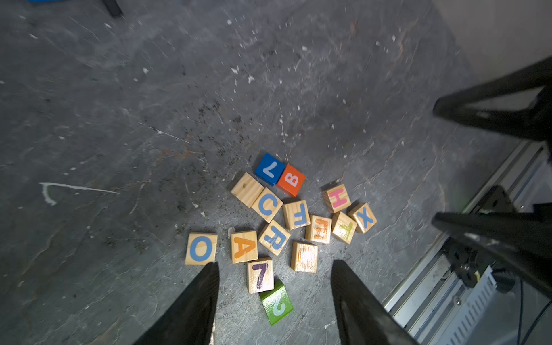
After going 64 mm forward, am I still short of the wooden block located at (248, 188)? (yes/no)
yes

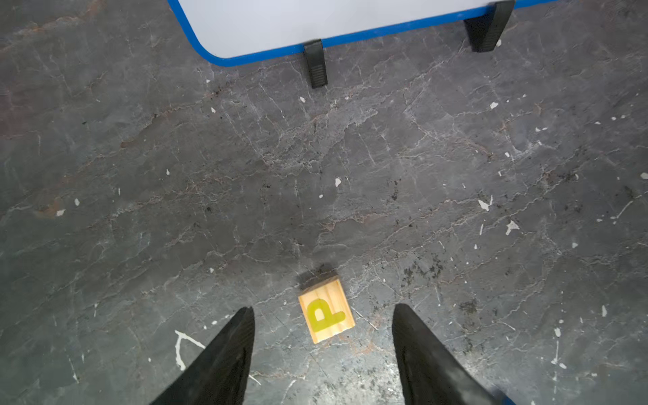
After going 100 mm forward, am I still short of the wooden block located at (322, 300)? (yes/no)
no

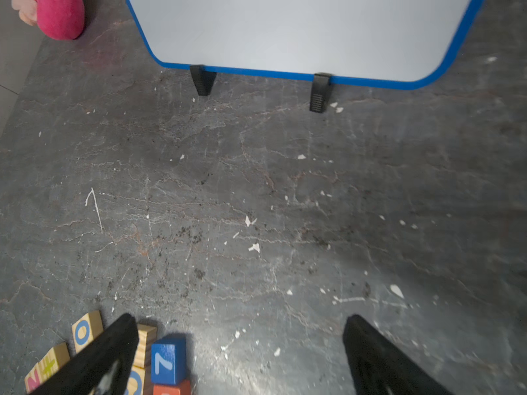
After going 100 mm forward, am I still short of the wooden block located at (147, 331)? (yes/no)
no

